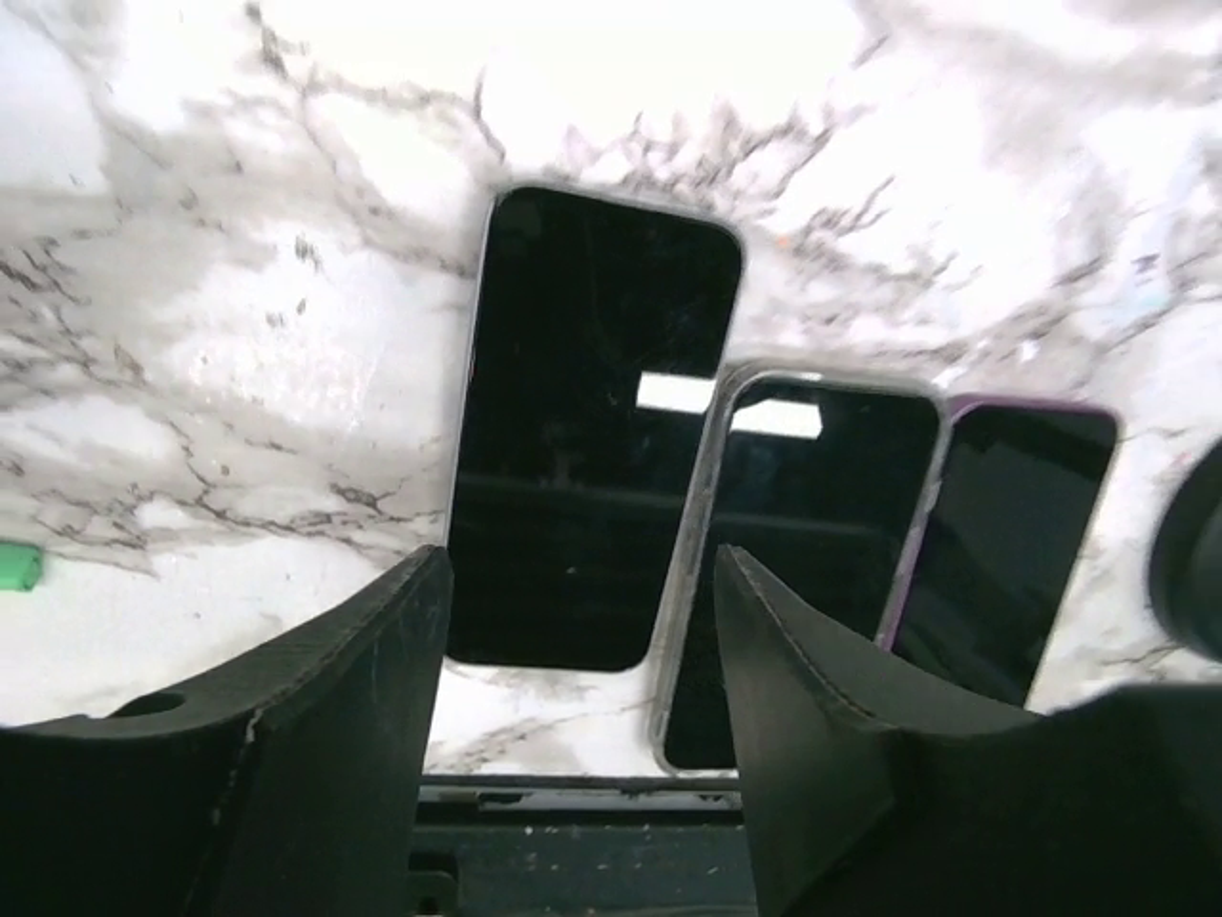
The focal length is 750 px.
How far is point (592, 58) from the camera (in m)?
0.19
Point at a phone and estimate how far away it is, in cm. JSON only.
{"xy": [604, 310], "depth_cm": 20.2}
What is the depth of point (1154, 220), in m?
0.23
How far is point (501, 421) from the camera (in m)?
0.21
